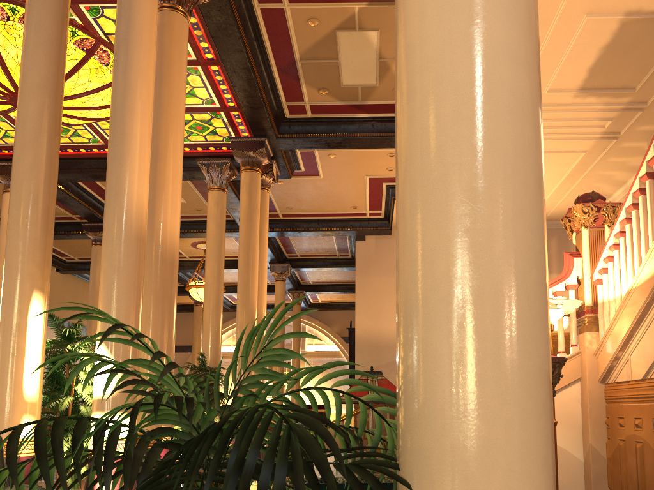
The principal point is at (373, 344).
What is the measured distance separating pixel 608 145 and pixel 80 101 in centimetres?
950

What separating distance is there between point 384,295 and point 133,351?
36.9 ft

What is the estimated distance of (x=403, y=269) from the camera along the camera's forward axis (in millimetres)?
1255

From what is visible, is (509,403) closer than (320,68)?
Yes

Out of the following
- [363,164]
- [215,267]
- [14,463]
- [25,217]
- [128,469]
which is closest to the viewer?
[14,463]

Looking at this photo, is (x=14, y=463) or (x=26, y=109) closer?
(x=14, y=463)

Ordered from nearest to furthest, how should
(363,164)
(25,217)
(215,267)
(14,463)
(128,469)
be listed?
1. (14,463)
2. (128,469)
3. (25,217)
4. (215,267)
5. (363,164)

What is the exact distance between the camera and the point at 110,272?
4654 millimetres

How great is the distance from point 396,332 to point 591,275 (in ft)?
15.5

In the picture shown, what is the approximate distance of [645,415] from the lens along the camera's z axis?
453cm

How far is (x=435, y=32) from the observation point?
1.24 meters

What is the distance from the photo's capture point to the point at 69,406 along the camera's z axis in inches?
210

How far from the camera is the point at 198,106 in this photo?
9.25 metres

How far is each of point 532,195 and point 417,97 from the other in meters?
0.35

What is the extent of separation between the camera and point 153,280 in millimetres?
5492

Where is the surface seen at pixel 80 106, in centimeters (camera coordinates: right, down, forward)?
(-441, -356, 833)

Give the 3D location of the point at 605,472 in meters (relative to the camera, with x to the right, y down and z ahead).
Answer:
(2.22, 1.21, 5.22)

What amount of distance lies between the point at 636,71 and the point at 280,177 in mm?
6652

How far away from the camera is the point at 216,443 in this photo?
52.0 inches

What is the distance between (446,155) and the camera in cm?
119

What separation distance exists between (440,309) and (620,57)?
9020 millimetres

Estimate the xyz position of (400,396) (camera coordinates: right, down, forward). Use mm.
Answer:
(69, 118, 1241)
